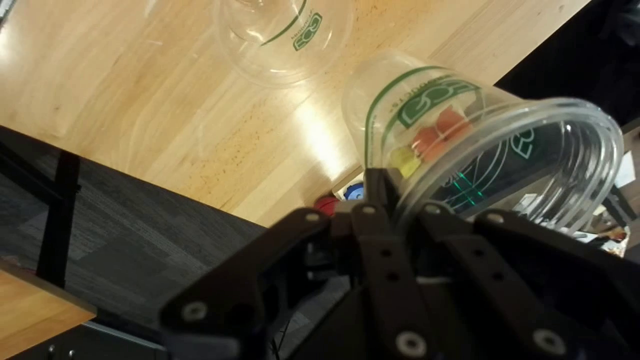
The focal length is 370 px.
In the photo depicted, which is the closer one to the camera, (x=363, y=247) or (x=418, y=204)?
(x=363, y=247)

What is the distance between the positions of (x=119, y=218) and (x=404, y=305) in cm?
163.8

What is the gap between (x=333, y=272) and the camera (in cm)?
12.2

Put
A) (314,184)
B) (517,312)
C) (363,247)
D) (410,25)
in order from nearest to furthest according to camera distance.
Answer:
(517,312), (363,247), (410,25), (314,184)

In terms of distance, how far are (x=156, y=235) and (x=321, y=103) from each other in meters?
1.42

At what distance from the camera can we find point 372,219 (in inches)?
4.67

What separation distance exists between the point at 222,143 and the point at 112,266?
1546 mm

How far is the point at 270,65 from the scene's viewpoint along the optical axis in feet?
1.24

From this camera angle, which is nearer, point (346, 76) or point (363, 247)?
point (363, 247)

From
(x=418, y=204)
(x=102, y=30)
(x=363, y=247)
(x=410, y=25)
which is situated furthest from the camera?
(x=410, y=25)

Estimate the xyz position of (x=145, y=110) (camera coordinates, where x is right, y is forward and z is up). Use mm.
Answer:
(-173, 363, 70)

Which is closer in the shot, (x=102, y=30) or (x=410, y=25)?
(x=102, y=30)

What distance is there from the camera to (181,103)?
37.1cm

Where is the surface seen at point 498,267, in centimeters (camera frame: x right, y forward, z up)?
(4.3, 8.9, -2.1)

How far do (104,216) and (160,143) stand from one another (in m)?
1.28

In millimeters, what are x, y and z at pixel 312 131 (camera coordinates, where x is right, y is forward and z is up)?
(-10, 448, 61)

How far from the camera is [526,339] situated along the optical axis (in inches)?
2.68

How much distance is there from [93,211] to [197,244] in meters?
0.46

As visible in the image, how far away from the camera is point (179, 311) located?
81mm

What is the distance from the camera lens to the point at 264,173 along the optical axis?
18.48 inches

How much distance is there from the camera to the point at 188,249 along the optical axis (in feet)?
5.66

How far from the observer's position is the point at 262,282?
94 millimetres
